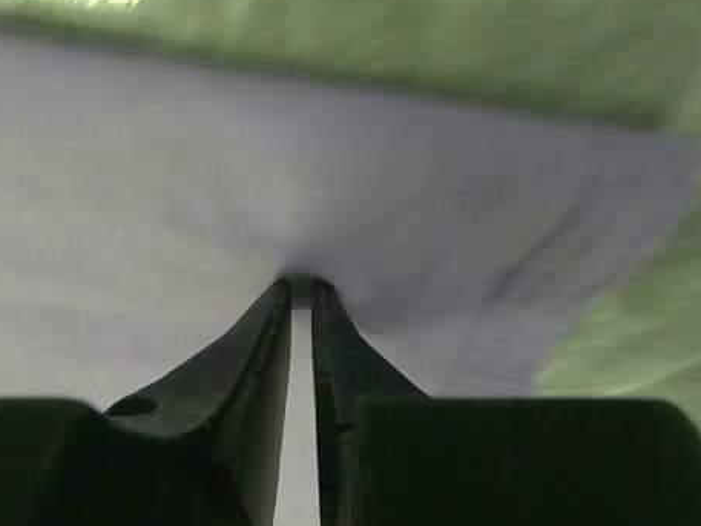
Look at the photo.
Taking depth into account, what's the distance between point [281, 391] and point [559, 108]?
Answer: 3.4 in
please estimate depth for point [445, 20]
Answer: 4.1 in
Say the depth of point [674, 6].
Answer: 4.0 in
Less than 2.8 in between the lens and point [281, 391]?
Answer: no
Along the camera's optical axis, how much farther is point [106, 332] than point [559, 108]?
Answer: 2.1 in
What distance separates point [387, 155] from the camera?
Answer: 5.0 in
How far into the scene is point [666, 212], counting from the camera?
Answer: 5.3 in
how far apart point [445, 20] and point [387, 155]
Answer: 1.2 in
